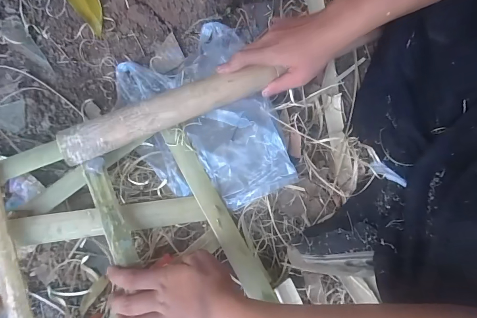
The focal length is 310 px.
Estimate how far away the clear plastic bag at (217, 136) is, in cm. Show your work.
Endpoints: (202, 26), (279, 189)
True size: about 24.4 cm
Apparent size = sqrt((279 - 202)^2 + (189 - 26)^2) = 180 px
Depth = focal length * true size / apparent size = 310 * 24.4 / 180 = 42.0 cm
